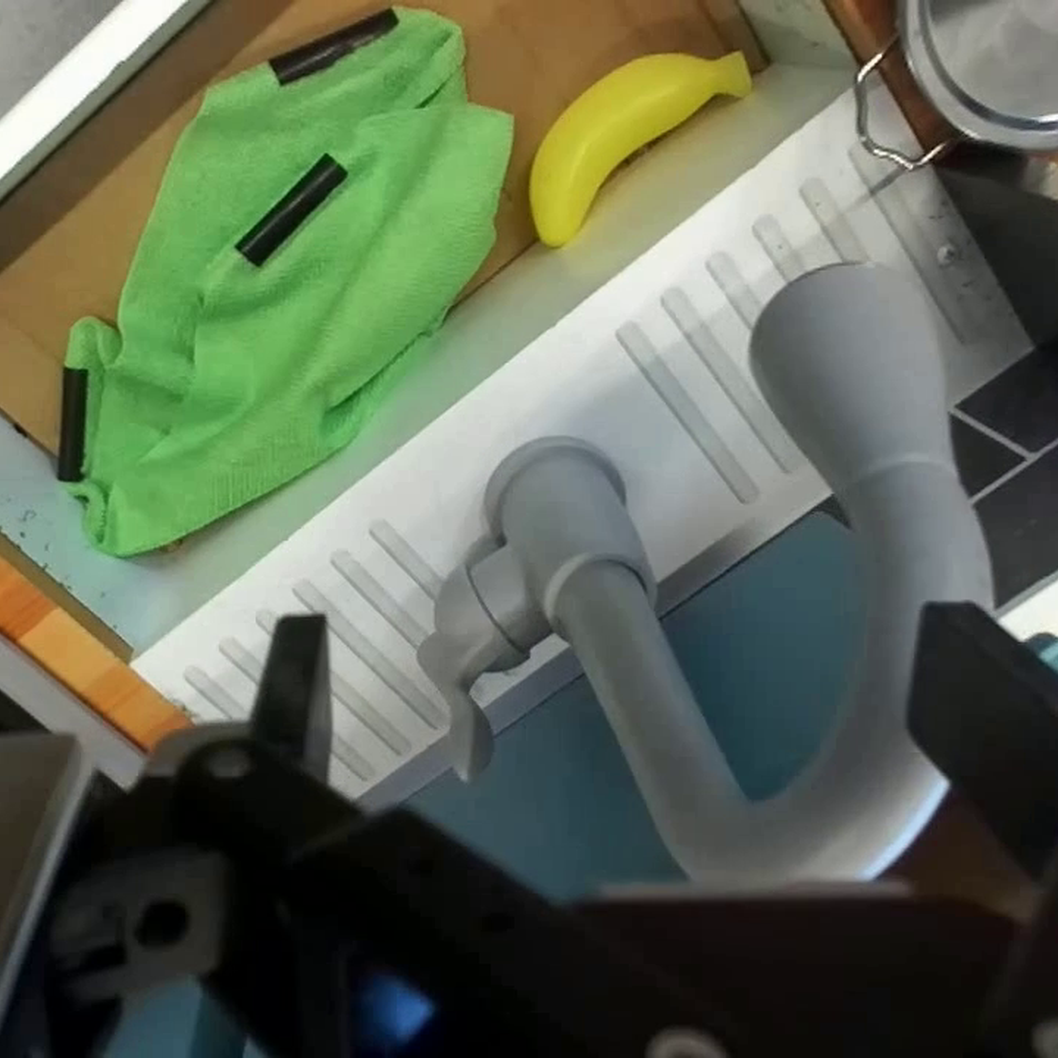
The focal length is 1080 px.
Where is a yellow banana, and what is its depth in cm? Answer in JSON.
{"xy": [637, 105], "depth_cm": 41.2}
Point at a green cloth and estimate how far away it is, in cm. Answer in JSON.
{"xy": [244, 365], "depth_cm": 42.5}
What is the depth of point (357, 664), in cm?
41.8
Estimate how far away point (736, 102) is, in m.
0.410
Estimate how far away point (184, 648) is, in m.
0.407
